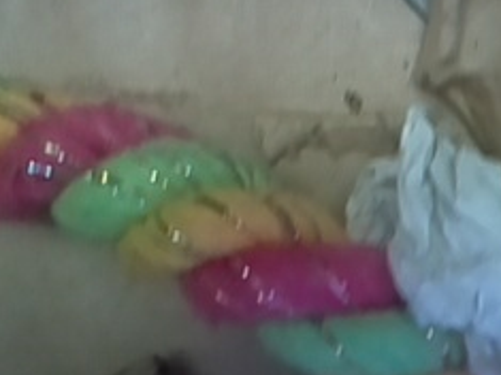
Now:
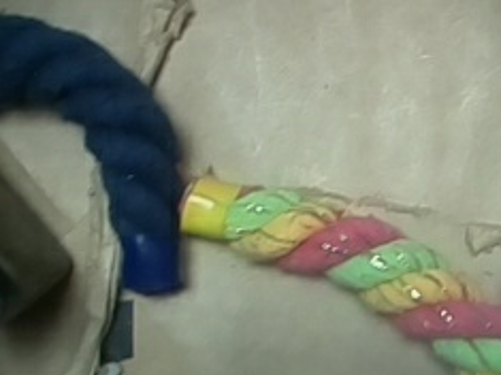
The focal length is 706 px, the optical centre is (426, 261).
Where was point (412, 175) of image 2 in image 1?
[149, 35]
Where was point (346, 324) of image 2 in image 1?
[72, 293]
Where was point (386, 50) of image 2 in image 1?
out of view
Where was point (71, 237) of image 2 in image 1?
out of view
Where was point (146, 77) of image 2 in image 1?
out of view
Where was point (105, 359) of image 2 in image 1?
out of view
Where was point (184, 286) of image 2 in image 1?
out of view
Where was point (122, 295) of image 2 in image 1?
out of view
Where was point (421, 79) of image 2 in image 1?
out of view
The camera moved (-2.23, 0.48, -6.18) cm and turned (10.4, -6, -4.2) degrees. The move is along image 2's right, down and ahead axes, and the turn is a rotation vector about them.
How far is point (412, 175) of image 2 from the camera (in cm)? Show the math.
Same point in image 1: (149, 35)
Lens distortion: too large to triangulate
Depth by eye: about 16.3 cm
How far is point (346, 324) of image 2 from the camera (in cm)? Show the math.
Same point in image 1: (72, 293)
Lens distortion: too large to triangulate
Depth by eye: about 16.3 cm
